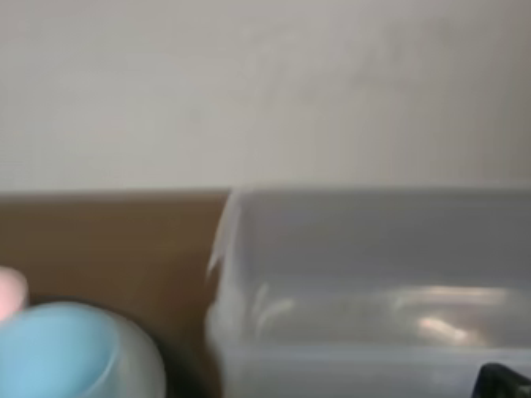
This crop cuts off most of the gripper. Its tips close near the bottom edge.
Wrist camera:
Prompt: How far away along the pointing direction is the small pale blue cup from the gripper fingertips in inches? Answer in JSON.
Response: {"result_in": 5.9}

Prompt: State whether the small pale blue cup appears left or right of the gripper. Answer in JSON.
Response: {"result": "left"}

